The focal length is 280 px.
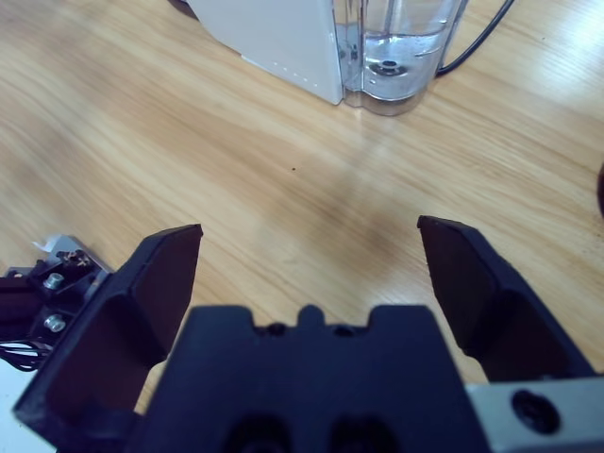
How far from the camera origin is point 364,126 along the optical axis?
270mm

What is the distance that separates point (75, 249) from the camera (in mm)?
304

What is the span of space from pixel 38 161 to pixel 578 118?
585 mm

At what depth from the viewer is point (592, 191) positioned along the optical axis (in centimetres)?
22.7

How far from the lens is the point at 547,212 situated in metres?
0.232

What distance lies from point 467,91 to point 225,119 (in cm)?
24.0

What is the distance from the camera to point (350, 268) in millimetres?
257

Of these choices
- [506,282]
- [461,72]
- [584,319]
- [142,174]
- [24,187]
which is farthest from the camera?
[24,187]

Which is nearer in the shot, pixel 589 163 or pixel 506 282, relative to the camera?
pixel 506 282

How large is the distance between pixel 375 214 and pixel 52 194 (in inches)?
14.93

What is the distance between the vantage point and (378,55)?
0.196 meters

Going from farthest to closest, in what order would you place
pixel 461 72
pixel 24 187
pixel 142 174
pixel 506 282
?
1. pixel 24 187
2. pixel 142 174
3. pixel 461 72
4. pixel 506 282

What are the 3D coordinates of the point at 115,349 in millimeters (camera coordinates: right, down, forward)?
(-50, 28, 71)

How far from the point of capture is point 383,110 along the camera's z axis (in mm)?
259

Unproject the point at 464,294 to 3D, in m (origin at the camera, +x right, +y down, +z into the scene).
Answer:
(0.048, 0.017, 0.087)

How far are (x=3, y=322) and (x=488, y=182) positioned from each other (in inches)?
17.25

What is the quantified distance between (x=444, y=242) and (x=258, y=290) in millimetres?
203

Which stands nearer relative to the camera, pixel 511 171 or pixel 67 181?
pixel 511 171

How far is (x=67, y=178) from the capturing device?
1.084 ft

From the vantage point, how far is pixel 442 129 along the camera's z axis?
0.256 m

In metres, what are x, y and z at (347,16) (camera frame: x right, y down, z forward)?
(0.024, -0.141, 0.176)

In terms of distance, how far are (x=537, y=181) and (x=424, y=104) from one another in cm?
11.9

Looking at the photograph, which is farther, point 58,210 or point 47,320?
point 58,210
